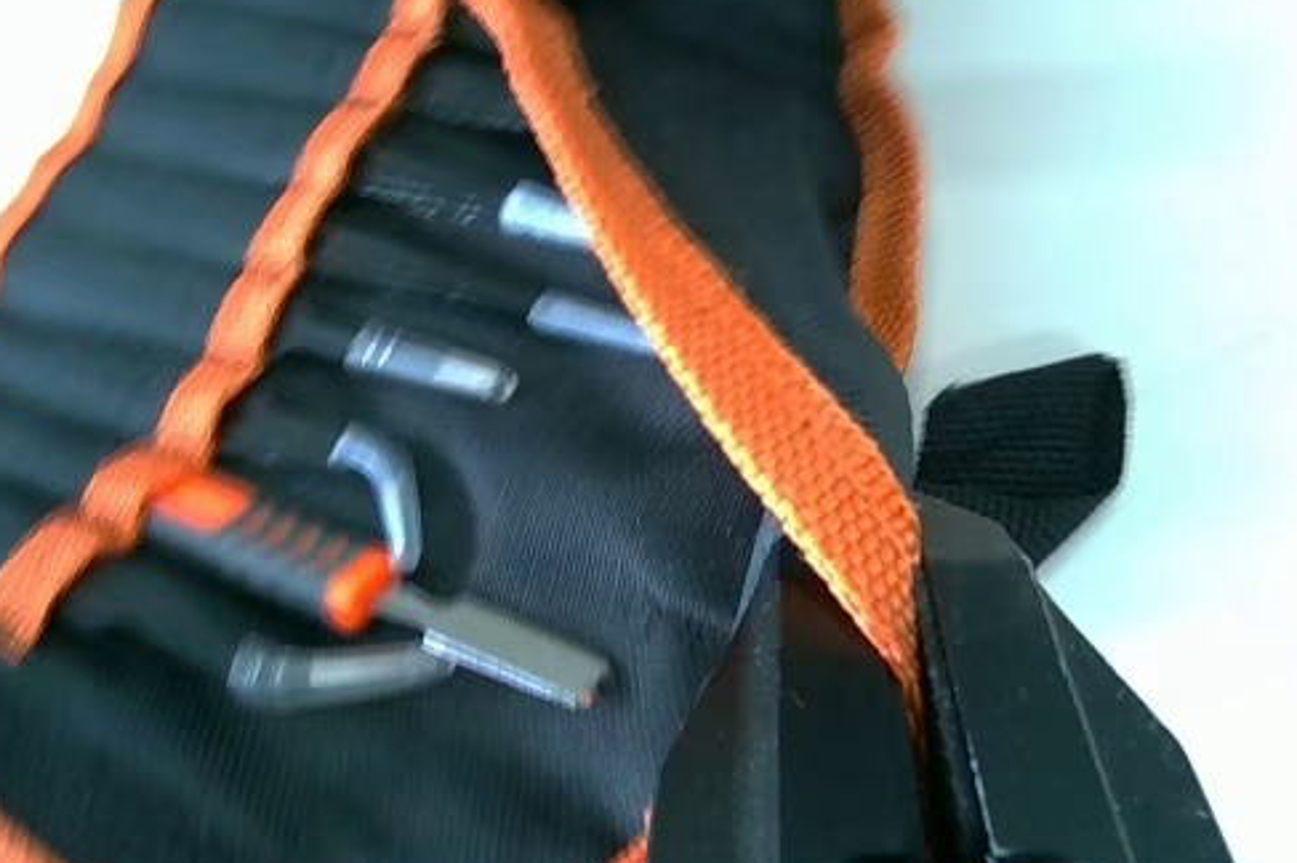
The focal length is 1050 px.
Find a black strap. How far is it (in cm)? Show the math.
Location: (1016, 448)
Opposite edges: (957, 387), (1117, 487)
Apparent span = sqrt((1117 - 957)^2 + (487 - 387)^2) = 189 px
True span ≈ 2.3 cm
Depth = focal length * true span / apparent span = 1050 * 2.3 / 189 = 12.8 cm
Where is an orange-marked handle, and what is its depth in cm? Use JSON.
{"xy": [257, 544], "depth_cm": 13.9}
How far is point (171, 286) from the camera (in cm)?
16.2
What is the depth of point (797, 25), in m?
0.148
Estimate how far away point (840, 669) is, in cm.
6.7
